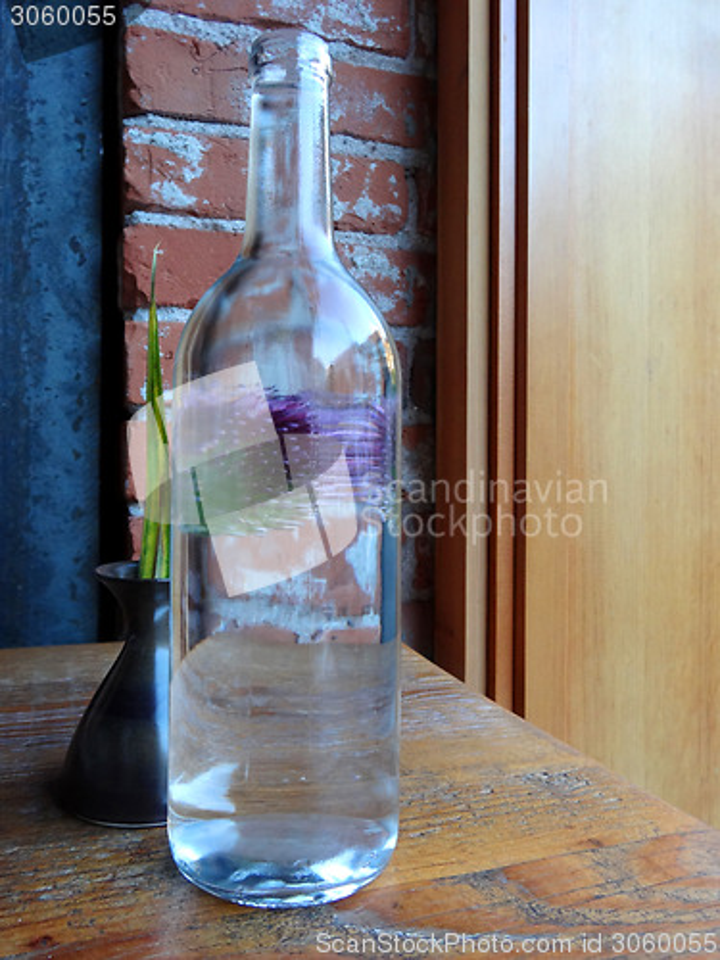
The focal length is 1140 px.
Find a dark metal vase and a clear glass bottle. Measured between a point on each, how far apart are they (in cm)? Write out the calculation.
Dark metal vase: at (125, 717), depth ≈ 42.7 cm
Clear glass bottle: at (285, 538), depth ≈ 39.4 cm
Difference across the image ≈ 9.2 cm
Depth difference = 42.7 - 39.4 = 3.3 cm
Total distance = sqrt(difference across the image^2 + depth difference^2) = sqrt(9.2^2 + 3.3^2) = 9.8 cm
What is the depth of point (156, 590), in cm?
43.6
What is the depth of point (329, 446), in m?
0.392
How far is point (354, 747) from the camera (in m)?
0.386
